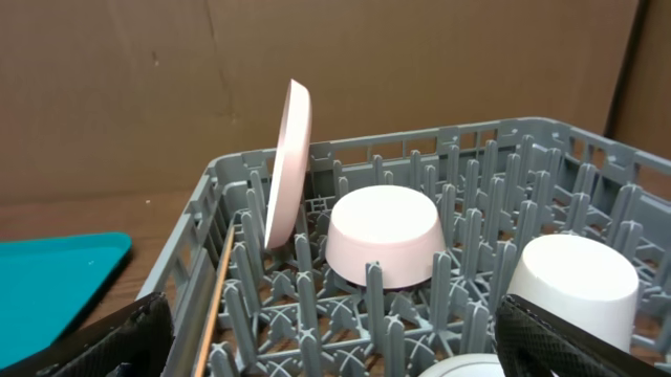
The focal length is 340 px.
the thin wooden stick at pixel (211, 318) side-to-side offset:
left 11.2 cm
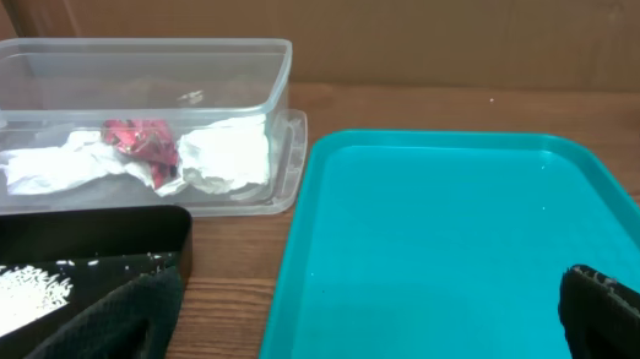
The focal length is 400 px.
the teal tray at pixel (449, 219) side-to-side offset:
right 6.7 cm
